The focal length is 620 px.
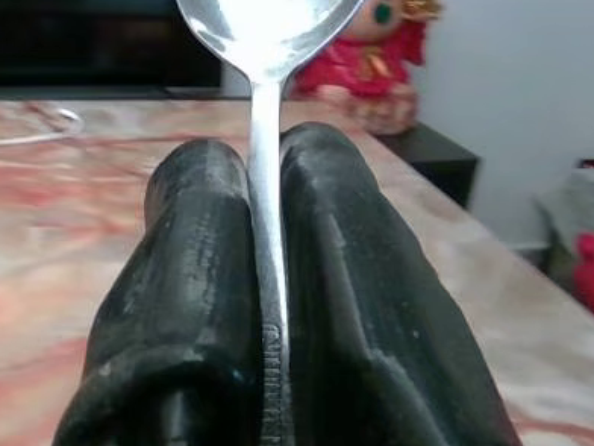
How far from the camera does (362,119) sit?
119.7 cm

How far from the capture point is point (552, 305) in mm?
416

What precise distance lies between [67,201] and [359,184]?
42.1cm

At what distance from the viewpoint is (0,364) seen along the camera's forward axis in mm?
290

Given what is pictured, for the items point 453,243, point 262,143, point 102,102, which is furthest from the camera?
point 102,102

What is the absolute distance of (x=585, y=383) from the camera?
345mm

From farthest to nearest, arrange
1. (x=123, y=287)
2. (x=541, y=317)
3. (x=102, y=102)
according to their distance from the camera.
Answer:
(x=102, y=102) → (x=541, y=317) → (x=123, y=287)

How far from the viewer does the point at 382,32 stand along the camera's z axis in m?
1.182

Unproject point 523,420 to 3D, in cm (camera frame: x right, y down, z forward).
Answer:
(10.9, 9.6, 31.0)

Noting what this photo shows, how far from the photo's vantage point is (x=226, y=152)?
0.306ft

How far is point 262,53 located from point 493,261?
38.2 cm

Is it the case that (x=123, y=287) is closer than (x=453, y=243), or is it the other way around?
(x=123, y=287)

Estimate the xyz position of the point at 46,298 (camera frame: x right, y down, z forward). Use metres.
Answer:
(-0.148, 0.044, 0.344)

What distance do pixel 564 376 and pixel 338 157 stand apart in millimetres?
307

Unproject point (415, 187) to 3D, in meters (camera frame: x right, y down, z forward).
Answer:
(0.109, -0.033, 0.581)

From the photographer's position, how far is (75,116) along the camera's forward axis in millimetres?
660

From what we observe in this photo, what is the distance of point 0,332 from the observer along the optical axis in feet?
1.018

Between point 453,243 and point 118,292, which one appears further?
point 453,243

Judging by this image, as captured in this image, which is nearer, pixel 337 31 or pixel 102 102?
pixel 337 31

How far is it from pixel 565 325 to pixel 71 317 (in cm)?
29.9

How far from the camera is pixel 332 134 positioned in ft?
0.329

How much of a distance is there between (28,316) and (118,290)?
29.5cm

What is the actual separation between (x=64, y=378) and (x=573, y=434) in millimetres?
247
